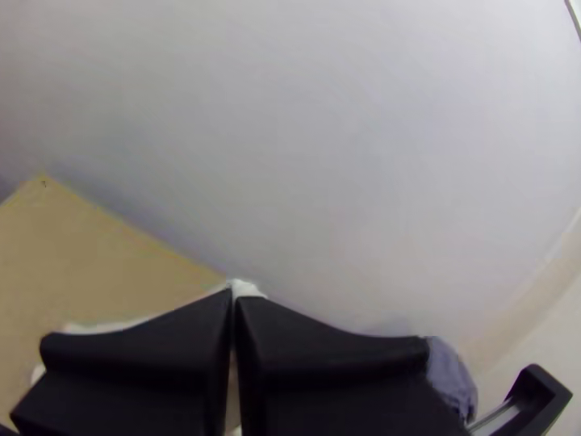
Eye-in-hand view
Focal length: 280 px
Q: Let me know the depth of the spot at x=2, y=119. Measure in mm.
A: Depth: 304 mm.
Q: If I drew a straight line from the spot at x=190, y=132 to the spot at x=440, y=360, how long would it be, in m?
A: Roughly 0.745 m.
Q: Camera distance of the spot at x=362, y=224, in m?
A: 0.562 m from the camera.
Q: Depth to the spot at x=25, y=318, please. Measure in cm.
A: Maybe 19.4 cm.
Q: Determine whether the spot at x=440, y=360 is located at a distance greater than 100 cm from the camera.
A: No
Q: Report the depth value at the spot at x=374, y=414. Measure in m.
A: I'd say 0.035 m.
